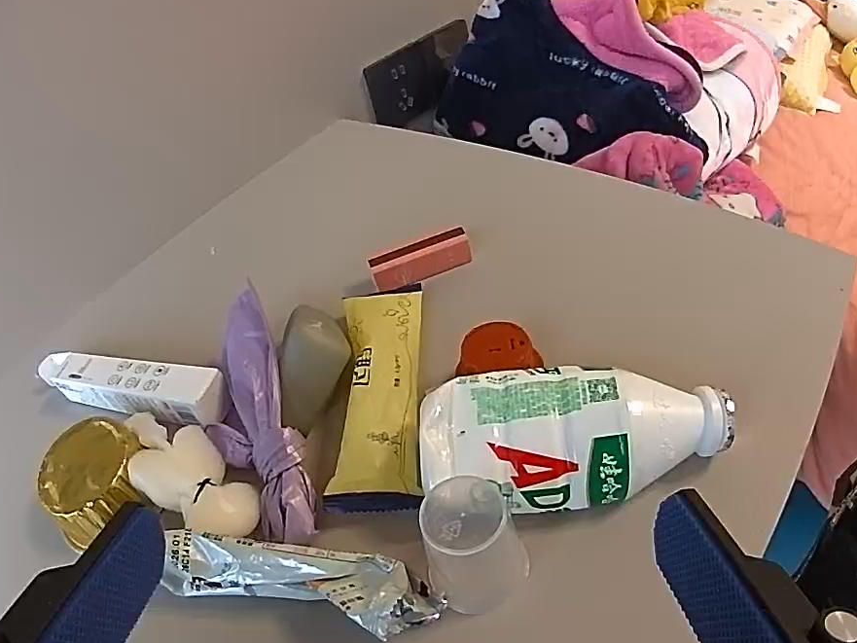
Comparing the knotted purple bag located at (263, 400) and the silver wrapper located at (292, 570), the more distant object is the knotted purple bag.
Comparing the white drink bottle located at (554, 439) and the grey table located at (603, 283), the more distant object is the grey table.
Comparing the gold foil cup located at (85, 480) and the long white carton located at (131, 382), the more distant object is the long white carton.
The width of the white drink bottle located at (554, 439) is 6cm.
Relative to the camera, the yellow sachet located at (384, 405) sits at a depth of 29cm.
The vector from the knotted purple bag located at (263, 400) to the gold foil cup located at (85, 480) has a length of 11cm.
